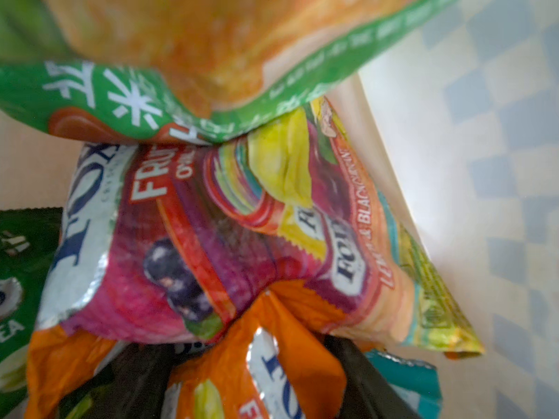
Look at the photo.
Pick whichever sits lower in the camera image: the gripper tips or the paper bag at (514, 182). The gripper tips.
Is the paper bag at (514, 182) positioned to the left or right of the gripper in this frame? Right.
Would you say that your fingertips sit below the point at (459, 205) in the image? Yes.
